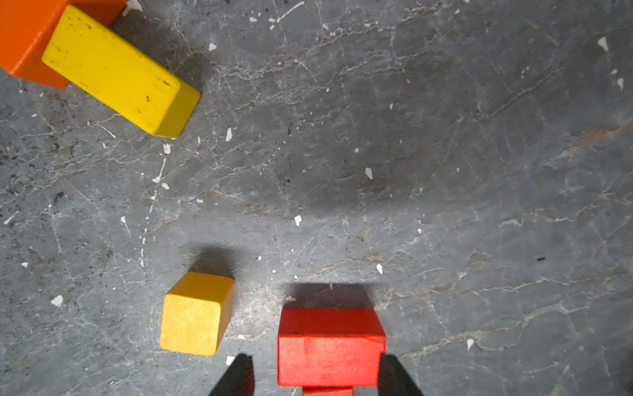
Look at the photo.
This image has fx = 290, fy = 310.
From the camera, how far is point <215, 280>? No need to be exact.
~7 in
From the camera, how far is point <213, 105>? No need to be exact.
~7 in
From the camera, how far is point <533, 392>? No need to be exact.
~8 in
From the camera, how far is point <183, 257>? No need to be exact.
~7 in
From the camera, how far is point <484, 117>? No need to be exact.
~7 in
From the camera, how far is point <632, 152>? No need to be exact.
~7 in
How far away does point <432, 283> sit from the point where this was shot? No need to be exact.
~7 in
